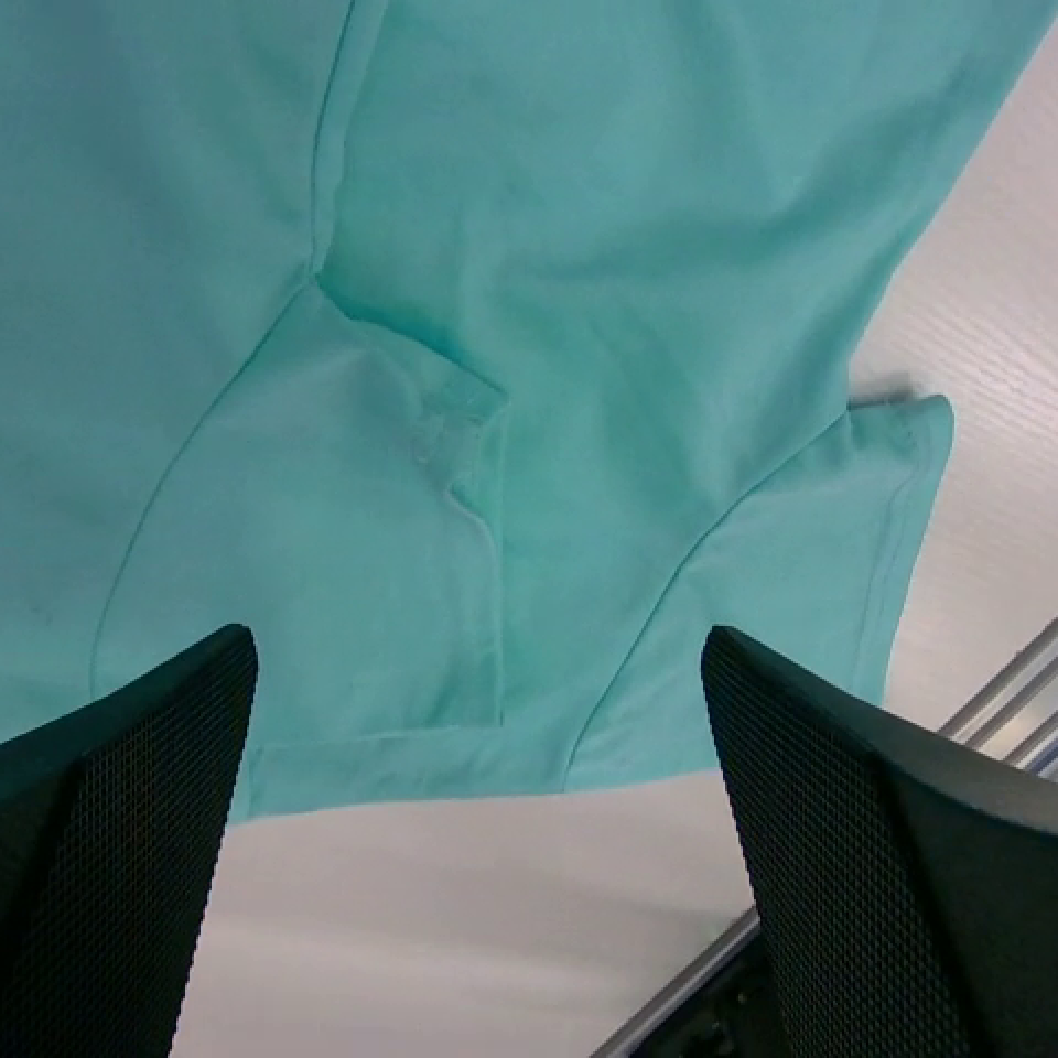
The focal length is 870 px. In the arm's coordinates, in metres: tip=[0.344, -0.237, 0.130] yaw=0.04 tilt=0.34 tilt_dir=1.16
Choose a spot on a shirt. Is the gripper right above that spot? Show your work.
Shirt: pixel (450, 333)
Where the gripper would land: (417, 382)
Offset right in the image ≈ 0.010 m
Offset up in the image ≈ 0.014 m
Image right, in the arm's axes = (cos(yaw), sin(yaw)) = (cos(0.04), sin(0.04)) = (0.999, 0.040)
Image up, in the arm's axes = (-sin(yaw), cos(yaw)) = (-0.040, 0.999)
Move = offset right × image right + offset up × image up = 0.010 × (0.999, 0.040) + 0.014 × (-0.040, 0.999) = (0.009, 0.014) m
Goal = tip + move = (0.344, -0.237) + (0.009, 0.014) = (0.353, -0.223) m
Distance to move = √(0.009² + 0.014²) = 0.017 m
Lined up (within 0.02 m)? 0.017 < 0.02, so yes
